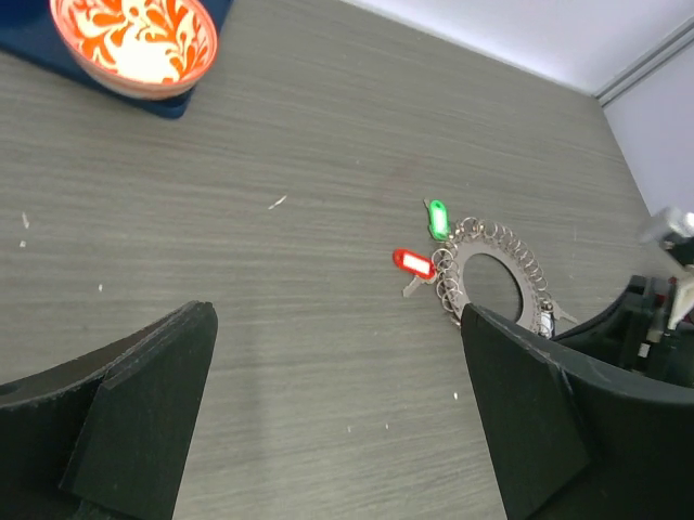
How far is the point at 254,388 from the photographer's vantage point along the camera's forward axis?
12.16 inches

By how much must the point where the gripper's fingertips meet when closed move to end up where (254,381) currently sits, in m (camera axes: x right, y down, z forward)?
(-0.065, 0.069, 0.161)

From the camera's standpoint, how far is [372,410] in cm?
34.4

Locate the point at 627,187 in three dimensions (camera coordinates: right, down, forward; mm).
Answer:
(479, -127, 723)

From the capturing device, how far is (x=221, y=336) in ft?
1.028

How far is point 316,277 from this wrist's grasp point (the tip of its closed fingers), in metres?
0.223

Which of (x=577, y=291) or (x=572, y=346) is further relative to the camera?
(x=577, y=291)

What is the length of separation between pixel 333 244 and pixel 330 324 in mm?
78

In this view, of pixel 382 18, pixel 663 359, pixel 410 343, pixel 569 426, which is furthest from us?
pixel 382 18

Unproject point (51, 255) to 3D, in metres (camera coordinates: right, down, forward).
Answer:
(-0.199, -0.005, 0.283)

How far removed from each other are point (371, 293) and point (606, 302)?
361mm

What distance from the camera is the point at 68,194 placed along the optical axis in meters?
0.304

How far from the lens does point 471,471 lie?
0.362 meters

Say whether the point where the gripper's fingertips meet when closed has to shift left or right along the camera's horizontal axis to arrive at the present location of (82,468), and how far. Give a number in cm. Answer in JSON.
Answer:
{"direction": "left", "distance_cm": 4.3}

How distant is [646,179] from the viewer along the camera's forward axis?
762mm

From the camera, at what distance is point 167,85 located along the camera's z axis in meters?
0.327

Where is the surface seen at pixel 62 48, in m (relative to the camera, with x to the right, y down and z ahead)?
(-0.231, -0.173, 0.340)

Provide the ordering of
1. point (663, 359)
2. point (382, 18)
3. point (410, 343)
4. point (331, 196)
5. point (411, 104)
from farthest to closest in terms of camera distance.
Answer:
point (382, 18) > point (411, 104) > point (331, 196) > point (410, 343) > point (663, 359)

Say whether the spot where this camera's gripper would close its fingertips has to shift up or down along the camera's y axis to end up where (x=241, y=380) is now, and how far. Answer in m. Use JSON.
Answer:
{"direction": "down", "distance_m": 0.067}

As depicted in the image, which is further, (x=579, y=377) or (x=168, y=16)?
(x=168, y=16)

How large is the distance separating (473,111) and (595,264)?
27.2cm

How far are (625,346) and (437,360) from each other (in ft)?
0.496

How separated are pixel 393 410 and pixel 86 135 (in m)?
0.328

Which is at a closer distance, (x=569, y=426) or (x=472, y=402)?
(x=569, y=426)

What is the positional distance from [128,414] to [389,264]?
338mm

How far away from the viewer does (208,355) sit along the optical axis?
0.468ft

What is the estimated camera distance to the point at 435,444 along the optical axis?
0.357 m
